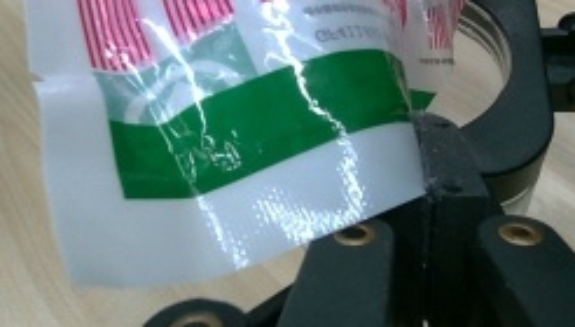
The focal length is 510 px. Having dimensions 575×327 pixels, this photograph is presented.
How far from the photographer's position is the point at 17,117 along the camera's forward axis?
0.270 meters

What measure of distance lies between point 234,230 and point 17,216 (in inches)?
7.04

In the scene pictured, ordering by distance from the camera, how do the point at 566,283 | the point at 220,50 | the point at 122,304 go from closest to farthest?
the point at 566,283 < the point at 220,50 < the point at 122,304

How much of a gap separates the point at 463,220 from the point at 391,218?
11 mm

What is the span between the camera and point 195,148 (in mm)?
90

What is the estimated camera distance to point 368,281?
0.205 feet

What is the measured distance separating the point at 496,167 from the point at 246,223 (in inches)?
1.84

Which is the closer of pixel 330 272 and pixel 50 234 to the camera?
pixel 330 272

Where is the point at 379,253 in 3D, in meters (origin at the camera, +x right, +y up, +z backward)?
(0.012, -0.012, -0.068)

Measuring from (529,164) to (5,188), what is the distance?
0.742ft

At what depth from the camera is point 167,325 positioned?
0.205 feet

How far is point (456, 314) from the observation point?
0.263 feet

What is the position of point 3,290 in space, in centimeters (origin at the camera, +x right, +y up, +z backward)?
(-10.7, -4.8, -21.6)

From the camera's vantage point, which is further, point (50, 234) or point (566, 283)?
point (50, 234)

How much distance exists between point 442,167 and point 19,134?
0.777 ft

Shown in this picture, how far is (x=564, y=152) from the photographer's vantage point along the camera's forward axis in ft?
0.618

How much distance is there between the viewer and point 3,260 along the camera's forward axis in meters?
0.224

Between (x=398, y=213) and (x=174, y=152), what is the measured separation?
1.55 inches

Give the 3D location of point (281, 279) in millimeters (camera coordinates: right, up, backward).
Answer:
(-1, -41, -189)

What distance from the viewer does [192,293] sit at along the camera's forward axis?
0.641ft

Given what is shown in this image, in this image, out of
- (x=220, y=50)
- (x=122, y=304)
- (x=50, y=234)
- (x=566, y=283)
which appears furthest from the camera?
(x=50, y=234)

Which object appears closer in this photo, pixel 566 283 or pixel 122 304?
pixel 566 283

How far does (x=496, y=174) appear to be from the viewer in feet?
0.294
